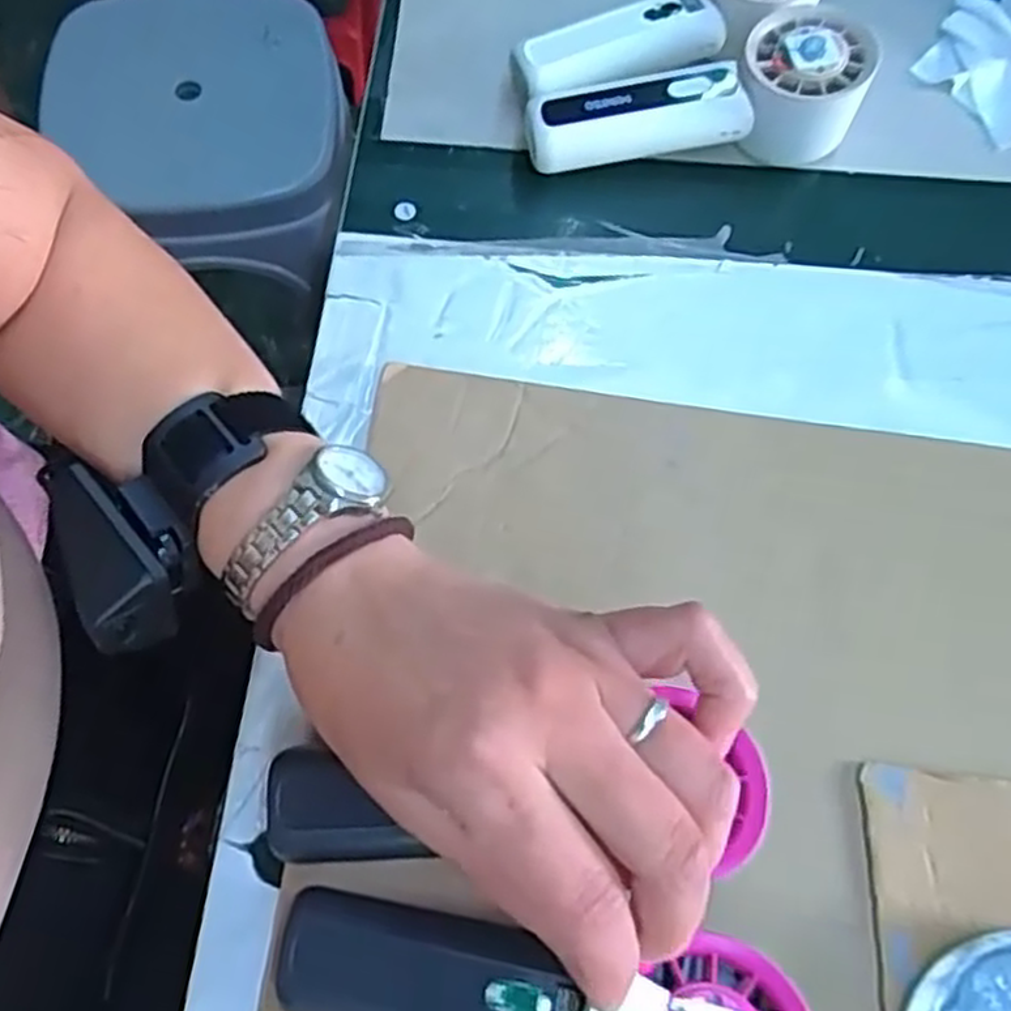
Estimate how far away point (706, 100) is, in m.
0.420
